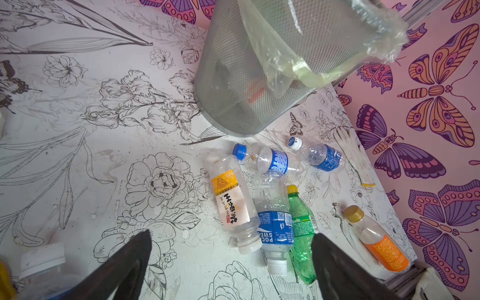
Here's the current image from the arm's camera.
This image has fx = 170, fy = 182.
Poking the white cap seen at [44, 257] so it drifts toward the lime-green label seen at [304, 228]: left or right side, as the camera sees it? left
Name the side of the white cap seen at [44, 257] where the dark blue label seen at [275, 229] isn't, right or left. left
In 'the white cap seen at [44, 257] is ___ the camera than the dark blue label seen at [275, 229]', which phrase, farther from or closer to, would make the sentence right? closer to
